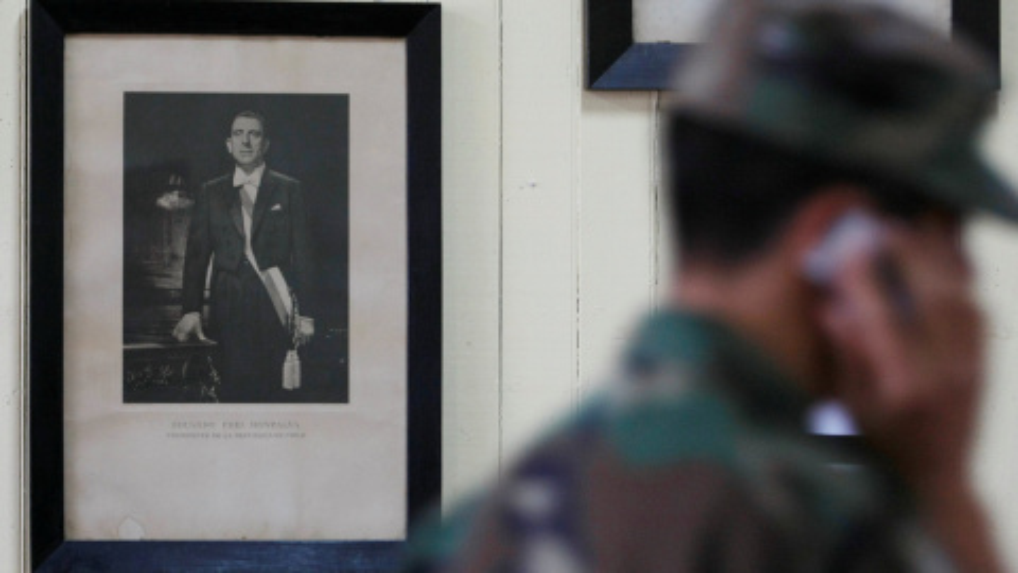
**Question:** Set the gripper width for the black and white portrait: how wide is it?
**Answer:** About 0.21 m

